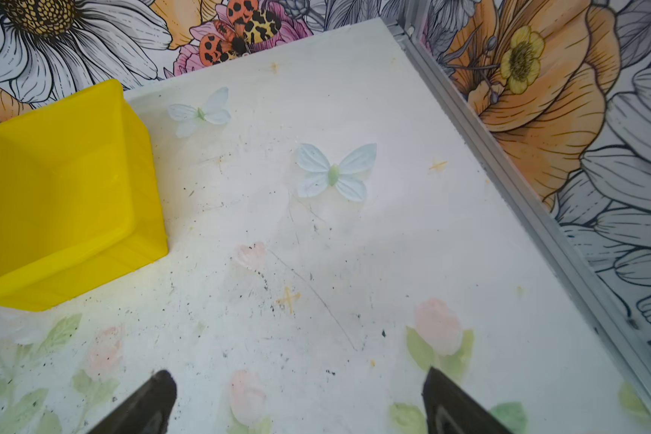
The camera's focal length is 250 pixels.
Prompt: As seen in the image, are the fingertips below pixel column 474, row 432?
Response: No.

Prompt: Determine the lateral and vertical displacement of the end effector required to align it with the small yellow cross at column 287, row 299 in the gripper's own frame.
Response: Shift 0.8 centimetres left and 8.2 centimetres down.

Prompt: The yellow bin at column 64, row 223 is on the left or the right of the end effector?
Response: Pretty sure it's left.

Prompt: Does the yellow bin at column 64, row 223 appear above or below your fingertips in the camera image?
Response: In the camera image, the yellow bin at column 64, row 223 is above the fingertips.

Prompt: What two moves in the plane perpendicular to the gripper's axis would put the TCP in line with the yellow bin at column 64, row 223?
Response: The gripper should go 30.6 centimetres left and 4.9 centimetres down.

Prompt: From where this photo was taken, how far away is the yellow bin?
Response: It's 33.5 centimetres away.

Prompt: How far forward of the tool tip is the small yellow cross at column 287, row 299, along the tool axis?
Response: 14.0 centimetres in the pointing direction.

